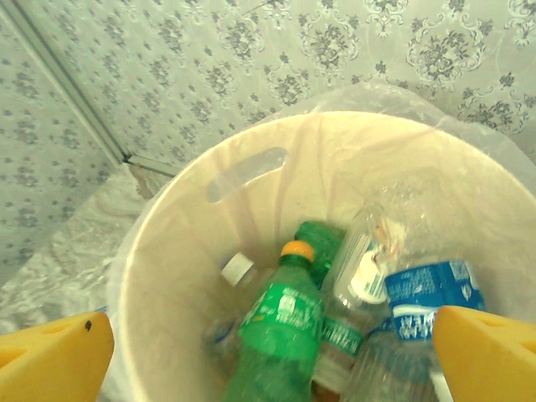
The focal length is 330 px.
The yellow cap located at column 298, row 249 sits 20.9 centimetres from the gripper's fingertips.
